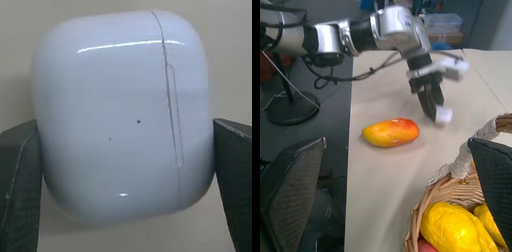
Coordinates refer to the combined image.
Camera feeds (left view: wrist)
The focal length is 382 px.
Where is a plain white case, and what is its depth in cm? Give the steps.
Position in the image: (119, 113)
Edge pixels: (113, 14), (133, 219)
Size in the image = sqrt((133 - 113)^2 + (219 - 14)^2) = 206 px
Real size ≈ 5.1 cm
Depth = focal length * real size / size in the image = 382 * 5.1 / 206 = 9.5 cm
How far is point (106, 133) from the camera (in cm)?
8.9
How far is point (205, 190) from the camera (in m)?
0.09
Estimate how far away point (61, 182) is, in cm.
8.9
